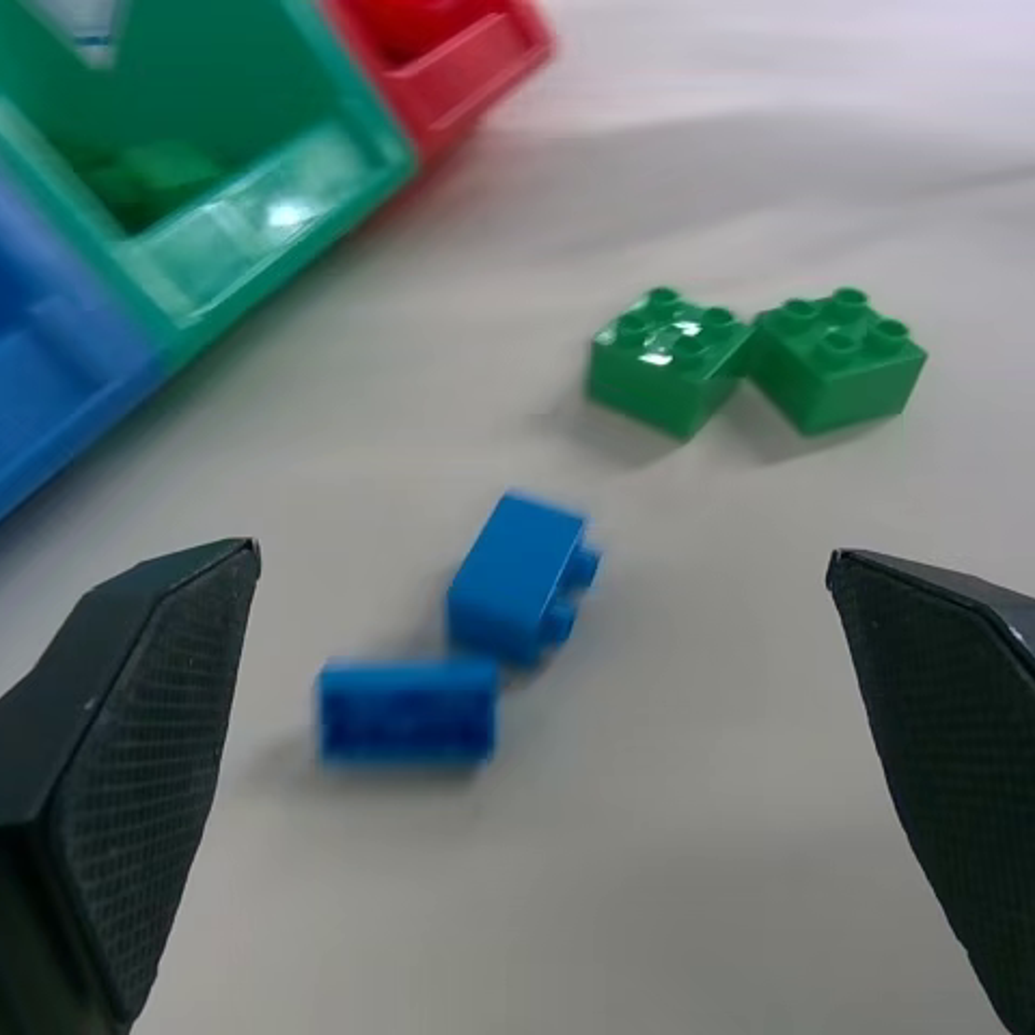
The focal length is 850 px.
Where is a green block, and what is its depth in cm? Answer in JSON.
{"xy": [667, 365], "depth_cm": 21.0}
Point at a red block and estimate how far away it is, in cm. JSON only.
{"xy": [440, 59], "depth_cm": 28.6}
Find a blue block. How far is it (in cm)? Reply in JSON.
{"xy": [527, 561], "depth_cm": 16.5}
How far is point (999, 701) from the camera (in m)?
0.071
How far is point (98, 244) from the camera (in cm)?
18.8
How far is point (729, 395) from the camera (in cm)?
22.6
